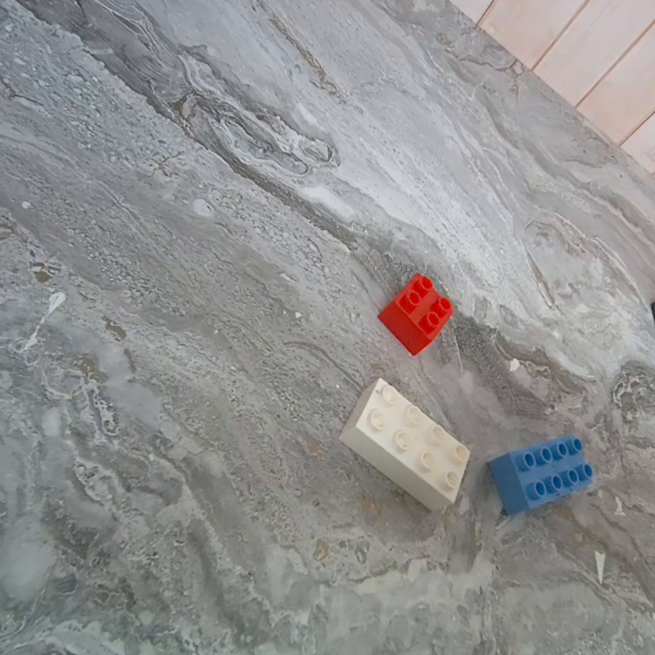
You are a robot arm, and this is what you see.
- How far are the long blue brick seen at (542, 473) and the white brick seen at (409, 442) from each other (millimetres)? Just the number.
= 95
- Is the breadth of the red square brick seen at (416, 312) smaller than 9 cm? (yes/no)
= Yes
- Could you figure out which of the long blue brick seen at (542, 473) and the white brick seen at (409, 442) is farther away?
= long blue brick
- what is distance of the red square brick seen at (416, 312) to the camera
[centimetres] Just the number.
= 30.1
